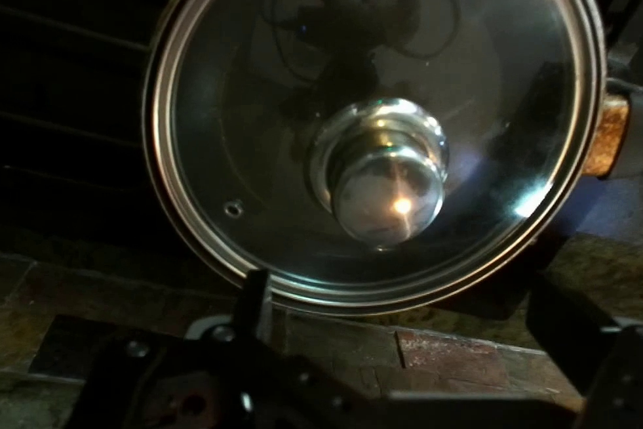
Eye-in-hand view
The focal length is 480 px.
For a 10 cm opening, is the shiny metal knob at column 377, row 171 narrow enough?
yes

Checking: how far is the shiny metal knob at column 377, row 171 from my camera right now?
Roughly 17.7 cm from the viewpoint.

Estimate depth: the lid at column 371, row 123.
Its depth is about 18.8 cm.

